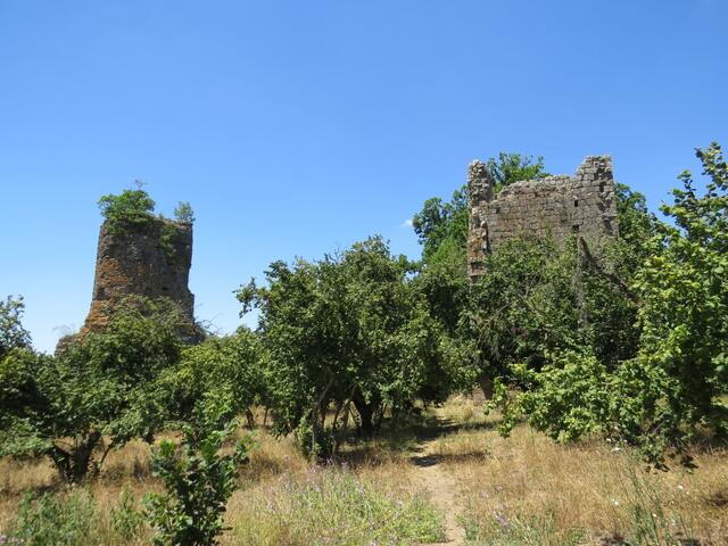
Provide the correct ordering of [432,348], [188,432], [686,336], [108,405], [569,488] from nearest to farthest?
1. [686,336]
2. [188,432]
3. [569,488]
4. [108,405]
5. [432,348]

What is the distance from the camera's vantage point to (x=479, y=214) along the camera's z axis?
16.9 meters

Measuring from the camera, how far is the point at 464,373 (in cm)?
1284

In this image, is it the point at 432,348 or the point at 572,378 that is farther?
the point at 432,348

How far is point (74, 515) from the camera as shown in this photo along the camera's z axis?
5.12 meters

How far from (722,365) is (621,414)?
1160 millimetres

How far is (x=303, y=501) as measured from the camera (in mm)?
6332

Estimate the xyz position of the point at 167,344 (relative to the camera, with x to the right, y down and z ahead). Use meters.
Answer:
(-4.97, 1.80, 12.77)

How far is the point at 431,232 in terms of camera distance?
115 ft

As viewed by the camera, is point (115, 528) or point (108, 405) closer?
point (115, 528)

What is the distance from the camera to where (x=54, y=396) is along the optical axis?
9.72 m

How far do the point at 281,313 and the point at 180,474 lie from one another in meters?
5.83

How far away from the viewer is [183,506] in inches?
160

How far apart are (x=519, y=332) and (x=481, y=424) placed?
126 inches

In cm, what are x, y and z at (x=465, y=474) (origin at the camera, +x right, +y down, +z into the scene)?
(170, 338, 844)

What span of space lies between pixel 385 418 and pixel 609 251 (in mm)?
10283

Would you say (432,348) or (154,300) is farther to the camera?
(154,300)

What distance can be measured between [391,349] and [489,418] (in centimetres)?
663

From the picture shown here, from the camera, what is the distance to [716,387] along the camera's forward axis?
13.4 feet

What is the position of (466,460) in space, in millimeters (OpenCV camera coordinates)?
(1989, 3615, 9742)

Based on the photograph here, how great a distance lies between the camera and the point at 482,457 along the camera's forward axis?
9664mm

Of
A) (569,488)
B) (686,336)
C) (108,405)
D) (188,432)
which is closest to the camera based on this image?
(686,336)

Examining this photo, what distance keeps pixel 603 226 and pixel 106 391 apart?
14.4m
